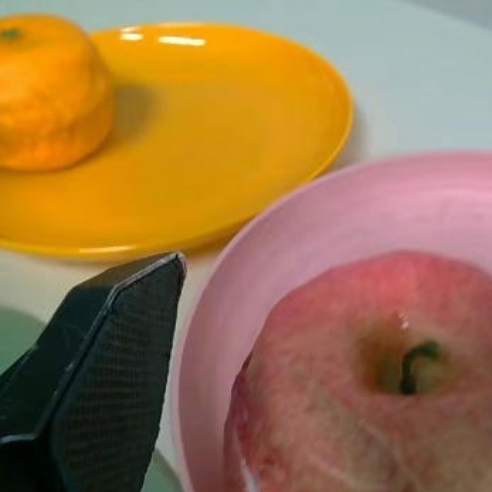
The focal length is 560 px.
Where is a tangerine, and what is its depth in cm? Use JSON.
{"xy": [27, 90], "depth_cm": 22.0}
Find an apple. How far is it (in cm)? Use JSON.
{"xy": [404, 458], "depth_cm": 9.7}
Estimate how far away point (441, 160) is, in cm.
22.3
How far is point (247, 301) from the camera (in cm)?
18.1
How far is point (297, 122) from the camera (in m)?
0.28
